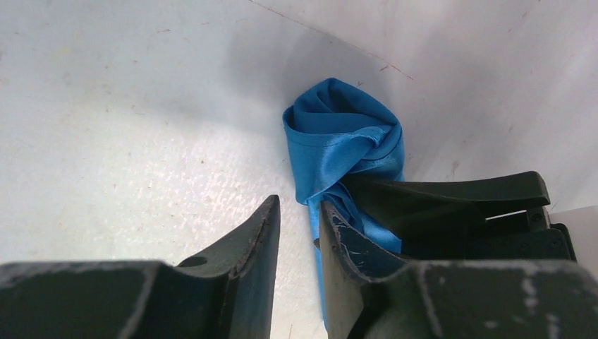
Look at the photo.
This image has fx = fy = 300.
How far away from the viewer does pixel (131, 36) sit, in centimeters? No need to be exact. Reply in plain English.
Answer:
In this image, the depth of pixel (131, 36) is roughly 13 centimeters.
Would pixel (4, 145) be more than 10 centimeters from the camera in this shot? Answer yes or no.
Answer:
Yes
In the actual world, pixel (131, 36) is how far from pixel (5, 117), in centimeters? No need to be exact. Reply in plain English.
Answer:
From pixel (131, 36) to pixel (5, 117) it is 6 centimeters.
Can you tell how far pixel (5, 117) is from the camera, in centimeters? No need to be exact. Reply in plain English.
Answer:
In camera coordinates, pixel (5, 117) has a depth of 12 centimeters.
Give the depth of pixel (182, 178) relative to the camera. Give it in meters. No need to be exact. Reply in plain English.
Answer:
Pixel (182, 178) has a depth from the camera of 0.17 meters.
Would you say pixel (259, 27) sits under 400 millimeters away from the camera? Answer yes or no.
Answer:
Yes
